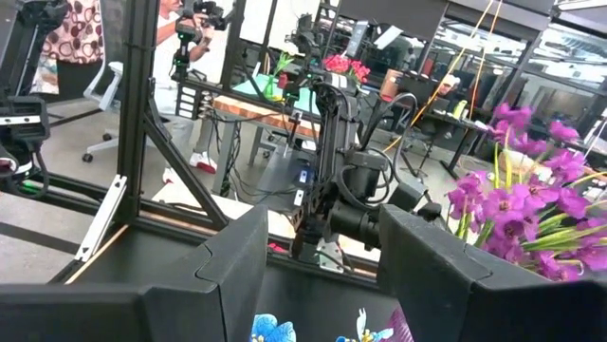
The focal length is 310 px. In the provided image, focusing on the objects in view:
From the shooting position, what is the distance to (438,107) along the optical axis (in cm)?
396.6

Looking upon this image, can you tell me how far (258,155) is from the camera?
10.029ft

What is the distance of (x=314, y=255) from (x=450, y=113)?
3919 mm

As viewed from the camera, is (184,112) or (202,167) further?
(202,167)

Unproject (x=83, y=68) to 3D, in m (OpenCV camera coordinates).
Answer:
(-2.147, -0.970, 2.999)

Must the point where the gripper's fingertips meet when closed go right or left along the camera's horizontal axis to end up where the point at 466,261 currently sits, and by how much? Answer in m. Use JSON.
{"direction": "right", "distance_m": 0.025}

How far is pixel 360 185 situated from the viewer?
452 mm

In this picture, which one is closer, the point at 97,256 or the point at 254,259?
the point at 254,259

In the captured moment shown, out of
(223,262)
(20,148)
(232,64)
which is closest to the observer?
(223,262)

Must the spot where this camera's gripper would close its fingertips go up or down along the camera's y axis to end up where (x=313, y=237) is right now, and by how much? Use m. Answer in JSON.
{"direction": "down", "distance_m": 0.119}

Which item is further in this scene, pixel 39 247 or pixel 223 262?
pixel 39 247

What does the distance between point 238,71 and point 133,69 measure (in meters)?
1.358

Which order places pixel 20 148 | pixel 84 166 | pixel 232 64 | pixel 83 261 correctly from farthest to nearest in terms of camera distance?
pixel 84 166 > pixel 232 64 > pixel 20 148 > pixel 83 261

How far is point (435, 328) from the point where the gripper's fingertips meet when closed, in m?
0.047

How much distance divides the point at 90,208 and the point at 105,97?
1.929 metres

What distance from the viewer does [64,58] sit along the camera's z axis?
9.141ft

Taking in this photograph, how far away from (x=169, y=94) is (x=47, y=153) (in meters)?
1.208

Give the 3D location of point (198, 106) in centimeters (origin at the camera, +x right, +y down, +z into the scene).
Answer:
(-58.6, -34.4, 174.5)

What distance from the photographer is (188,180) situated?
0.567m

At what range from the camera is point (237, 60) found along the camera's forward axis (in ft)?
5.812

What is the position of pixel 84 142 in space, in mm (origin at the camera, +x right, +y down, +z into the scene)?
(-1780, -201, 2501)

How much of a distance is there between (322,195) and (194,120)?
1481 mm

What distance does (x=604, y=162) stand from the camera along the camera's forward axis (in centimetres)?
305.1

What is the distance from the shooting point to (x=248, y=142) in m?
2.983

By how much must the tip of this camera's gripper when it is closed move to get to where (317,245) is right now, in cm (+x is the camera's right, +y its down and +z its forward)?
(2.0, 13.7, 50.6)

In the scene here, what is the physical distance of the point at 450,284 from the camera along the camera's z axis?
65mm

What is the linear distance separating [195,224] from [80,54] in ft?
10.344
